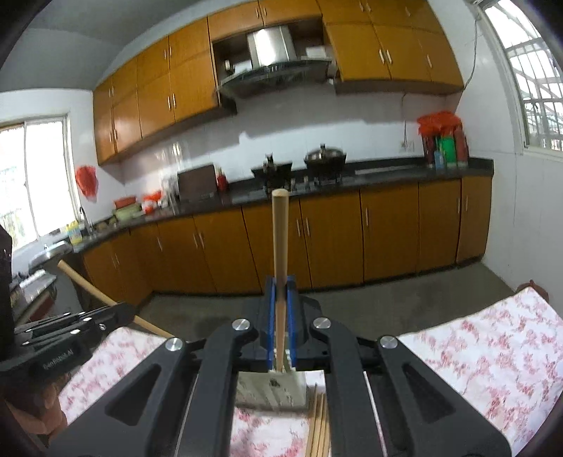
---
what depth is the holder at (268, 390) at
0.23 metres
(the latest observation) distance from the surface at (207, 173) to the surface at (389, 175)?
1.55 metres
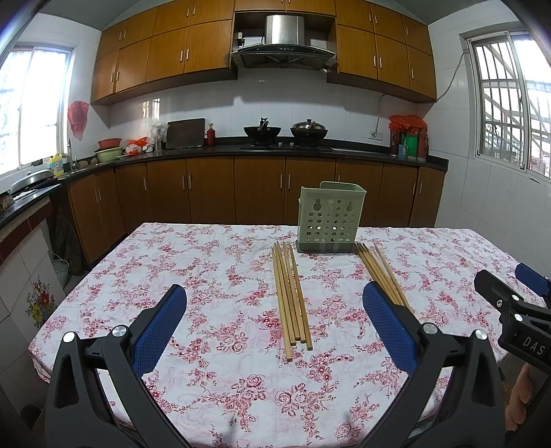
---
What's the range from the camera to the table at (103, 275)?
0.32 metres
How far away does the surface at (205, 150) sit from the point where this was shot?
1.56 metres
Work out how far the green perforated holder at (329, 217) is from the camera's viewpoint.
0.43 metres
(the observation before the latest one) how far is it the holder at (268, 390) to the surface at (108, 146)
2.52 metres
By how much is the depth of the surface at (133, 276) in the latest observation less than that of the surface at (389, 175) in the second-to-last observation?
1.03 metres
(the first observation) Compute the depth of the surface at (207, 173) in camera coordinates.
1.90 metres
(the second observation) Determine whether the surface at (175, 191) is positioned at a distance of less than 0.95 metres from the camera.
No
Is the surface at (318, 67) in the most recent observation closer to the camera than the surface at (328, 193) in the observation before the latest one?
No
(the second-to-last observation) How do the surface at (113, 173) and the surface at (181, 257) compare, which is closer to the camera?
The surface at (181, 257)
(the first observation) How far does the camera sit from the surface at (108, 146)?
1.61 metres
